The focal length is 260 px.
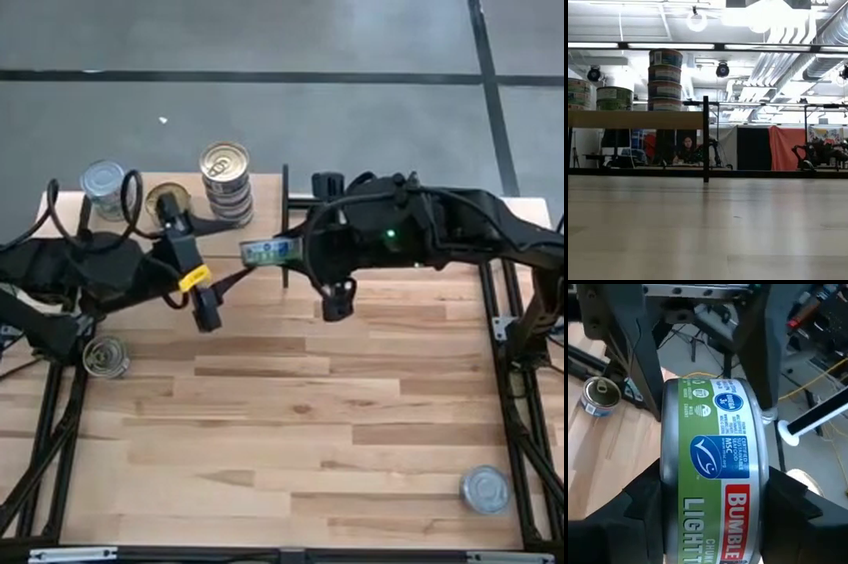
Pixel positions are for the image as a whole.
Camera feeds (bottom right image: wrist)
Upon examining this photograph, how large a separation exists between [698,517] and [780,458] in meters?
2.501

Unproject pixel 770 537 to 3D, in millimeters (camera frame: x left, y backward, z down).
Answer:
(-19, -81, 35)

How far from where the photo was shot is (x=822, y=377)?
381.4 centimetres

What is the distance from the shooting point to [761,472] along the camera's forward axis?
8.6cm

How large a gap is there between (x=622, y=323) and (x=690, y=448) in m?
0.077

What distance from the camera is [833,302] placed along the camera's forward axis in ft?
6.386

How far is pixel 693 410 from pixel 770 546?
5.0cm

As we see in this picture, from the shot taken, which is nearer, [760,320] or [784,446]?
[760,320]

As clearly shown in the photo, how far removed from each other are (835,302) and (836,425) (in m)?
2.040

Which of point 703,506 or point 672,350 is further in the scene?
point 672,350

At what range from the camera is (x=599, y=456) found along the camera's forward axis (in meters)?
0.535

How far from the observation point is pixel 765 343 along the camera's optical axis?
0.154m

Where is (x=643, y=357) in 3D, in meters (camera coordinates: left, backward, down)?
(0.032, -0.127, -0.033)

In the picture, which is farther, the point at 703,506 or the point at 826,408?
the point at 826,408

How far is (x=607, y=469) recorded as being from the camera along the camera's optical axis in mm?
529

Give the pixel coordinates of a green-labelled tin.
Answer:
(716,468)

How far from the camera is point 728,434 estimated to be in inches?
3.46

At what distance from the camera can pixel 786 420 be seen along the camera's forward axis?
2894mm
